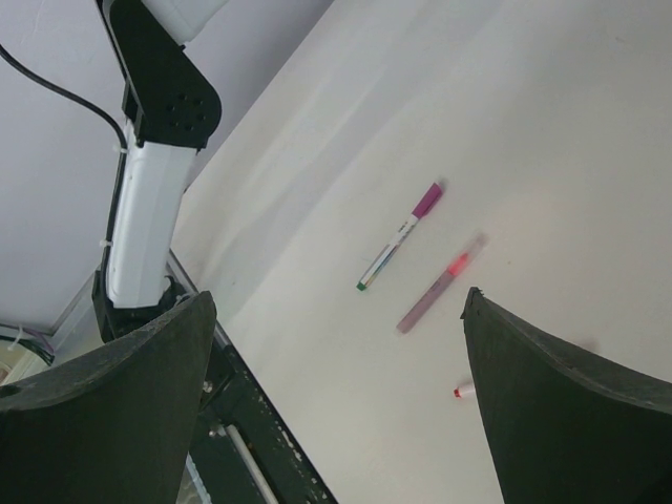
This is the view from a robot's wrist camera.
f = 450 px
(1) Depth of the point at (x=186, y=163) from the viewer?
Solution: 16.6 inches.
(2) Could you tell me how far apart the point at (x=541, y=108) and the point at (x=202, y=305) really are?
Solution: 17.4 inches.
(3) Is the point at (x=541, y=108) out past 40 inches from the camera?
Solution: No.
